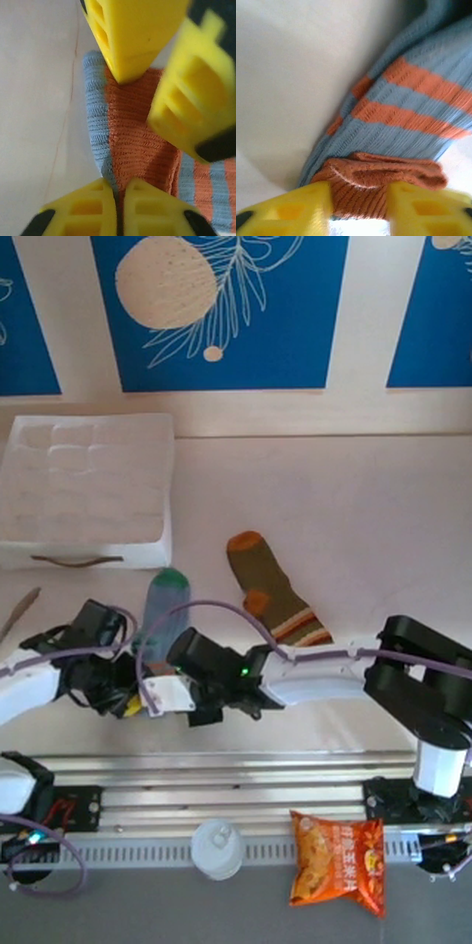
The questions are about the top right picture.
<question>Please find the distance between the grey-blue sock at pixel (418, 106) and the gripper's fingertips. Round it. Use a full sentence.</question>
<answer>The gap from the gripper tips to the grey-blue sock at pixel (418, 106) is around 2 inches.</answer>
